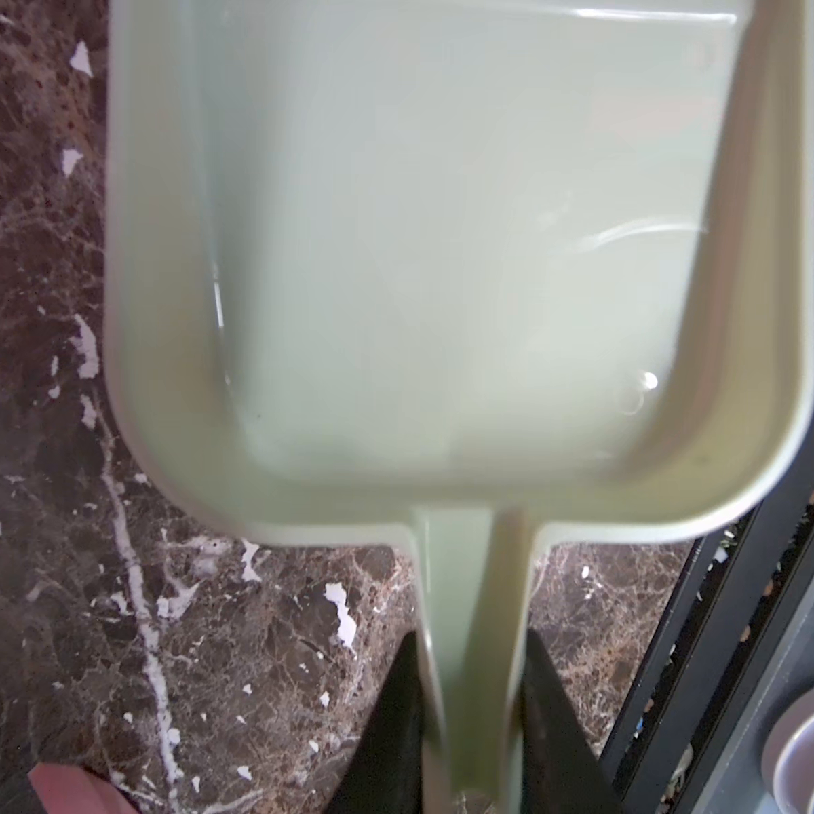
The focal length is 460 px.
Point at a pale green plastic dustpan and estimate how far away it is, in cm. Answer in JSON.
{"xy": [464, 326], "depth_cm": 9.4}
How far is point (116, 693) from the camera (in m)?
0.199
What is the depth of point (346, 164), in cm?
9.3
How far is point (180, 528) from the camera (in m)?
0.182
